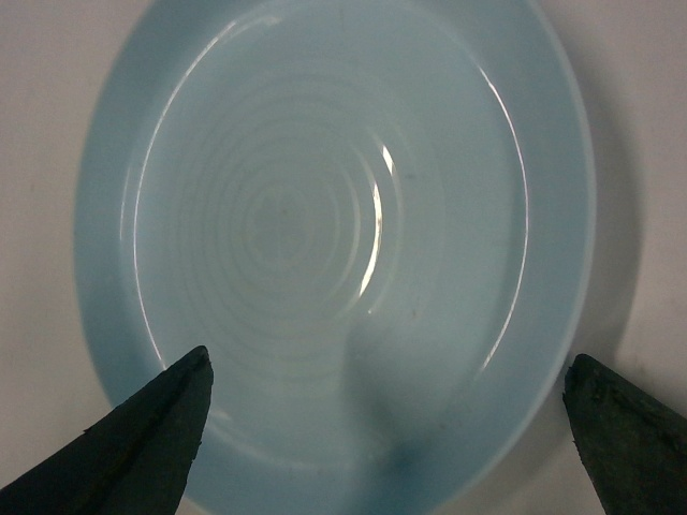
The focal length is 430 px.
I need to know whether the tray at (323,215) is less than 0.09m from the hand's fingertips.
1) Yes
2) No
1) Yes
